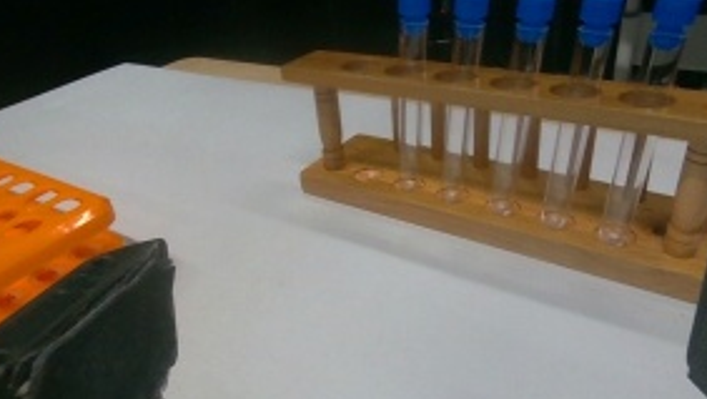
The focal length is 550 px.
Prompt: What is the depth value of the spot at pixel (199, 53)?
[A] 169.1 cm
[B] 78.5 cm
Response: A

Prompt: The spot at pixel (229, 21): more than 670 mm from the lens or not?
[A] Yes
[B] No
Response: A

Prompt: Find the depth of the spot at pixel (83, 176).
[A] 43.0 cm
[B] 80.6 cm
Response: A

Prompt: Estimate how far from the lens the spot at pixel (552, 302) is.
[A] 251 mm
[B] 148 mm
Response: A

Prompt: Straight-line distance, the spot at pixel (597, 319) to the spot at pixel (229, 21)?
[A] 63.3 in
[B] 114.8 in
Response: A

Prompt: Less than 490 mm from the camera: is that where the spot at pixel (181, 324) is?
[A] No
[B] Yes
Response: B

